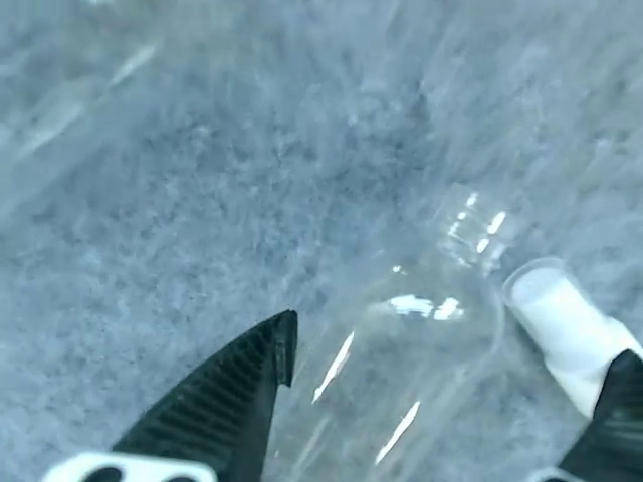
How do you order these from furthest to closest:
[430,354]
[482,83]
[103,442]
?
[103,442] > [430,354] > [482,83]

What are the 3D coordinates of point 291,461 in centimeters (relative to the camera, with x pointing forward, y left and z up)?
(15.3, 1.4, -7.4)

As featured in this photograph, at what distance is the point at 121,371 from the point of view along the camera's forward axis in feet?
0.50

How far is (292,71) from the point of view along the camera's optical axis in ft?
0.39

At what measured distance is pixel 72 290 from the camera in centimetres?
14.7

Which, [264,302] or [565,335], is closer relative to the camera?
[565,335]

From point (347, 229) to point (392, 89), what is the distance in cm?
3.9

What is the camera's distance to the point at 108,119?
129mm

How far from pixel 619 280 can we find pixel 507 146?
4.7 centimetres

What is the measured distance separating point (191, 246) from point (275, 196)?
1.23 inches

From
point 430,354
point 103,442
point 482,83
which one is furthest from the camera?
point 103,442

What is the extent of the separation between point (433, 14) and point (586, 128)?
0.05 meters

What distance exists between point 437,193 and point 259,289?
0.06 meters

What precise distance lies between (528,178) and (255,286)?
0.08m

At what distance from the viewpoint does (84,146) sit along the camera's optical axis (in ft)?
0.43

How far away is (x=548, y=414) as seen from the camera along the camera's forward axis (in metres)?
0.13

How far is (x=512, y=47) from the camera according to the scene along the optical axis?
4.30 inches

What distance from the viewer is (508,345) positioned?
0.426 ft

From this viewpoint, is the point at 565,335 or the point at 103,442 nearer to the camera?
the point at 565,335

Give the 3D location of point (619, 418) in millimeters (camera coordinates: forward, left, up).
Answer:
(83, -52, -32)

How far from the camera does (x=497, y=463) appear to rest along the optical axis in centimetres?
14.1

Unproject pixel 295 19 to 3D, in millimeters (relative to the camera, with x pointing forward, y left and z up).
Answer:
(114, 9, 56)

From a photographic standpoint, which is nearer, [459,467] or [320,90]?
[320,90]
